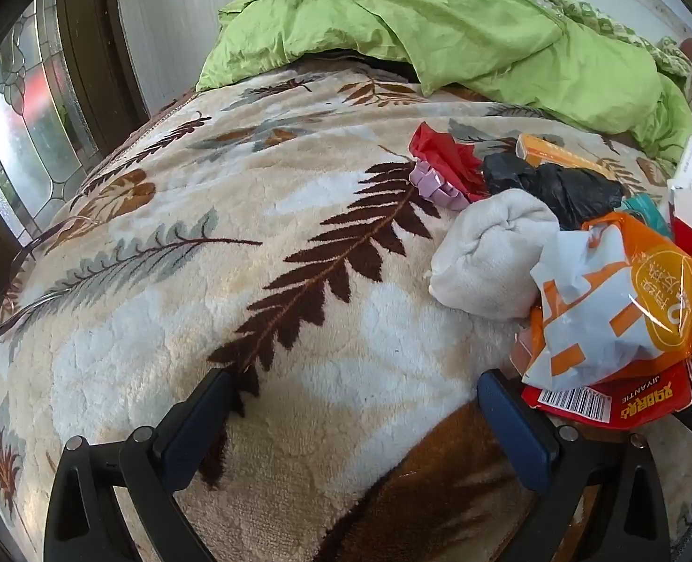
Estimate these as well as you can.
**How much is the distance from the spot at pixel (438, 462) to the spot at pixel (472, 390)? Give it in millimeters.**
roughly 32 mm

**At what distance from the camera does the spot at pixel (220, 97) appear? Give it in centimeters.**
Approximately 38.5 cm.

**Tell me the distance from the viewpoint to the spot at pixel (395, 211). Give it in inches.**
About 6.6 in from the camera.

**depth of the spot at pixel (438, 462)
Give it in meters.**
Roughly 0.083 m from the viewpoint.

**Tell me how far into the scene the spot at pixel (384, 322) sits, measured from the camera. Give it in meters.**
Roughly 0.122 m.

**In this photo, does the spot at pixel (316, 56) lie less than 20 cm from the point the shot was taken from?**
no

